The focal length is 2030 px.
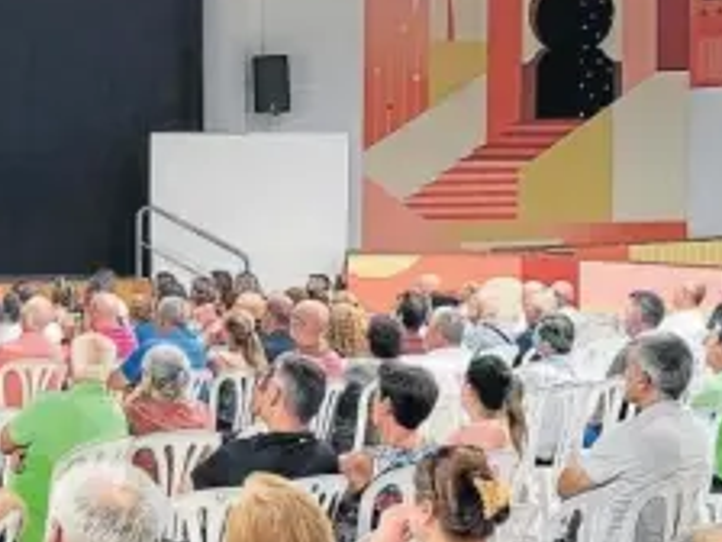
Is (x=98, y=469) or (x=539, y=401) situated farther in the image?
(x=539, y=401)

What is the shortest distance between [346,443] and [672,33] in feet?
43.7

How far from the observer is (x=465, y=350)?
907 cm

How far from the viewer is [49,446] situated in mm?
5616

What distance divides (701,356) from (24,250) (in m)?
8.63

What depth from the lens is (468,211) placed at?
764 inches

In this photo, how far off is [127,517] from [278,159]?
13.9 m

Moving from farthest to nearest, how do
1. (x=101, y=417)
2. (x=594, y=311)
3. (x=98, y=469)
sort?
(x=594, y=311), (x=101, y=417), (x=98, y=469)

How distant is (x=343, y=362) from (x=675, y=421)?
8.62 ft

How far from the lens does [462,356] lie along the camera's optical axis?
8.64 metres

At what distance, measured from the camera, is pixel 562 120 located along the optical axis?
64.2ft

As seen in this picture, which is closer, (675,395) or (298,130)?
(675,395)

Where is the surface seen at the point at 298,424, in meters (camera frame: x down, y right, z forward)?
(0.41, -0.17, 5.42)

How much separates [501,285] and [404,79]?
4.35 m

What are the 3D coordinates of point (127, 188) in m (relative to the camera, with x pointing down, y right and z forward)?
(-0.71, -1.99, 17.30)

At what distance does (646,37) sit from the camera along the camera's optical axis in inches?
777

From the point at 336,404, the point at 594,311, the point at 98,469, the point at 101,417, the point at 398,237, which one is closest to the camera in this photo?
the point at 98,469

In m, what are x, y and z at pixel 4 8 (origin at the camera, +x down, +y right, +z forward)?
(-2.18, -2.94, 16.69)

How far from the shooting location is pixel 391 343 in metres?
7.47

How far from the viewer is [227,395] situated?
8.01 meters

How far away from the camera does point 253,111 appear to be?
1767 cm

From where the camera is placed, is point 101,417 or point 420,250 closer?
point 101,417

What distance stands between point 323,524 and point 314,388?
2.03m
